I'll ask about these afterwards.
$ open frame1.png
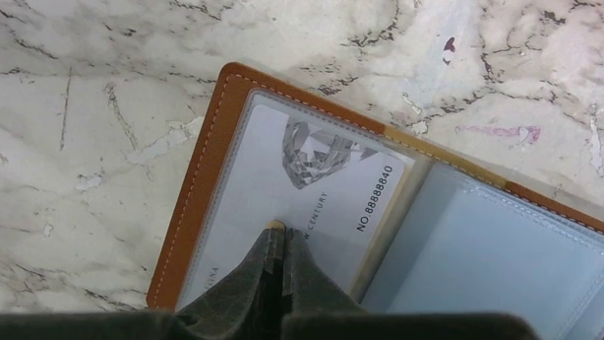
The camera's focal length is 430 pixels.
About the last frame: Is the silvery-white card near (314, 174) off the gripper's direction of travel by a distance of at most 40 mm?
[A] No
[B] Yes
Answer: [B] Yes
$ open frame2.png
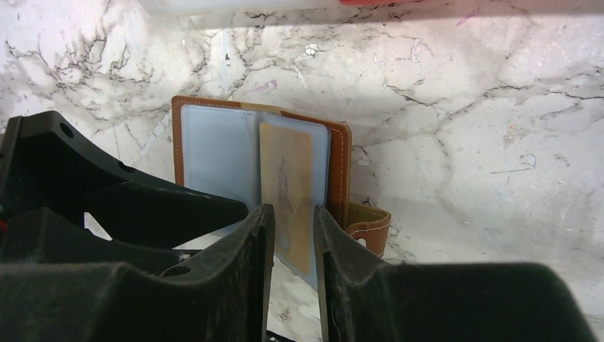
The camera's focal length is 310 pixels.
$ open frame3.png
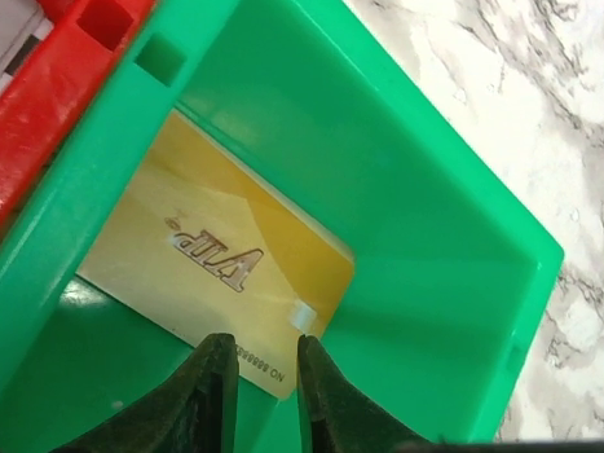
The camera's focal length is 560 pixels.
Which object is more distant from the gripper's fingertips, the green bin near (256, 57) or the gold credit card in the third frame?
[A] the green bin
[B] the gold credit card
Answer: [A] the green bin
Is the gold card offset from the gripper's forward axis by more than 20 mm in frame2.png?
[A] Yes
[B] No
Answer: [B] No
